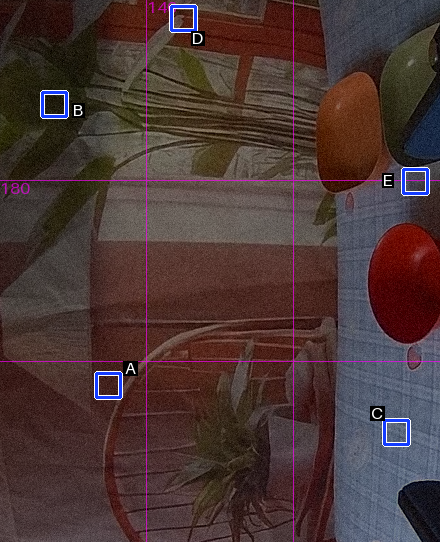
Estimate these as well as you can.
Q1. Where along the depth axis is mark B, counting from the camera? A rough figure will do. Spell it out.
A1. sixty-three centimetres

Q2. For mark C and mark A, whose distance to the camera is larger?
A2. mark A

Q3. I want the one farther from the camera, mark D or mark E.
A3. mark D

